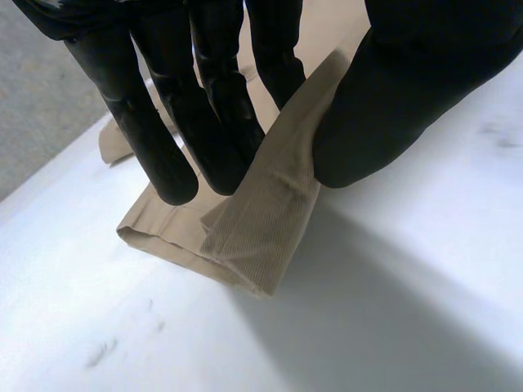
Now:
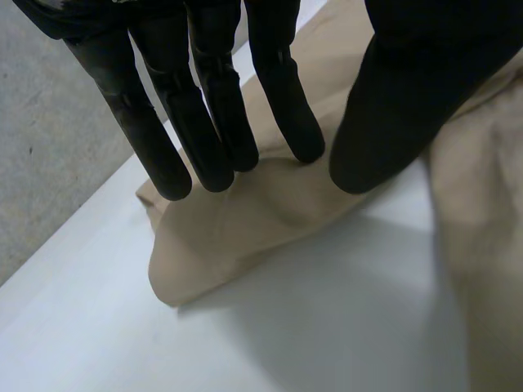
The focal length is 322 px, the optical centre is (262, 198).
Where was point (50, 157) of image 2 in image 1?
[75, 83]
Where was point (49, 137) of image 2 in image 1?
[75, 68]
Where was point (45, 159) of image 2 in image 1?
[71, 85]
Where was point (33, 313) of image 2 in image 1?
[61, 185]
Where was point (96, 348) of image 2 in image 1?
[93, 199]
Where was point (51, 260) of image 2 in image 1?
[73, 157]
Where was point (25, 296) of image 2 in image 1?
[56, 176]
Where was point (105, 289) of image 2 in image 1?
[101, 174]
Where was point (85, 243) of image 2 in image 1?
[94, 148]
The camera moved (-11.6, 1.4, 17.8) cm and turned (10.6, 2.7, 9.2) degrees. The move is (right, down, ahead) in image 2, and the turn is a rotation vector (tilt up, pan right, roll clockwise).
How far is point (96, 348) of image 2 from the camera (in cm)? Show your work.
Match in image 1: (93, 199)
Lens distortion: small
Corrected for the turn = (93, 199) rotated by (-10.6, -2.7, -9.2) degrees = (76, 290)
Disparity in y = 290 - 348 = -58 px
Pixels from centre = 290 - 198 = 92 px
Depth = (focal length * move down - pixels from centre * move ahead) / disparity = (322 * 1.4 - 92 * 17.8) / (-58) = (450.8 - 1637.6) / (-58) = -1186.8 / (-58) = 20.5 cm
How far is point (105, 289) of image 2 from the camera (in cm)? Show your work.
Match in image 1: (101, 174)
Lens distortion: small
Corrected for the turn = (101, 174) rotated by (-10.6, -2.7, -9.2) degrees = (83, 262)
Disparity in y = 262 - 289 = -27 px
Pixels from centre = 262 - 198 = 64 px
Depth = (focal length * move down - pixels from centre * move ahead) / disparity = (322 * 1.4 - 64 * 17.8) / (-27) = (450.8 - 1139.2) / (-27) = -688.4 / (-27) = 25.5 cm
